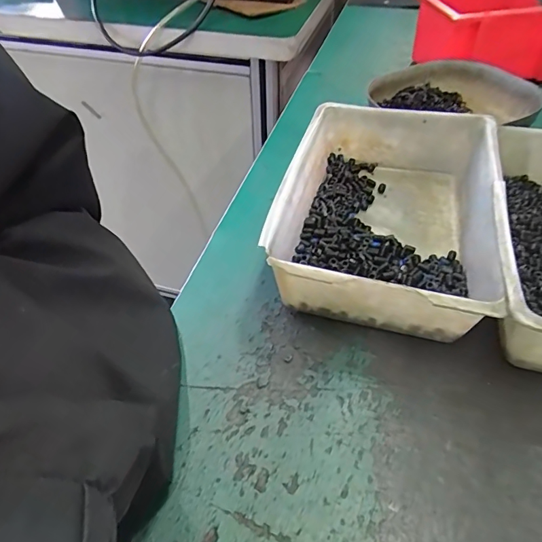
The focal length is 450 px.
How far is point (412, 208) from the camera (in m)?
0.294
